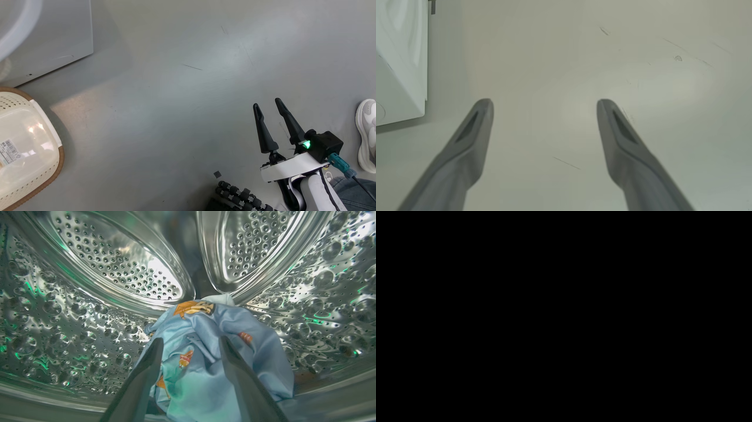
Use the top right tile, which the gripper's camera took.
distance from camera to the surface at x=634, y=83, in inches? Approximately 24.7 inches
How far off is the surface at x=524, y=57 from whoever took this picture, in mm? Approximately 645 millimeters
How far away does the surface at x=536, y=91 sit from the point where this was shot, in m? Approximately 0.590 meters
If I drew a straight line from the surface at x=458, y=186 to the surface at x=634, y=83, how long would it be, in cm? Approximately 59.1 centimeters
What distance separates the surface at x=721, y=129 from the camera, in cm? Approximately 57.3 centimeters
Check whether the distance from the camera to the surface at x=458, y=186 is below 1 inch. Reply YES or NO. NO
